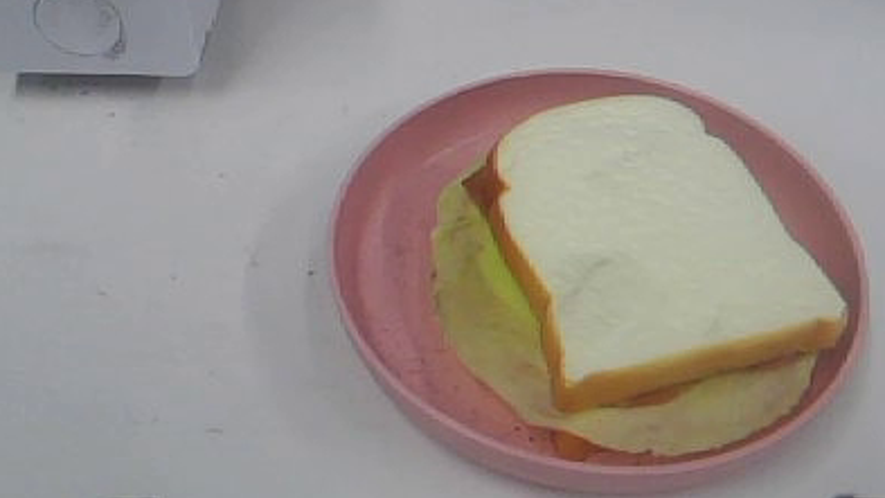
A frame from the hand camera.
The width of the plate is 8.0 inches.
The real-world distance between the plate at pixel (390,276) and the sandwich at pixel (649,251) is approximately 4.3 inches.
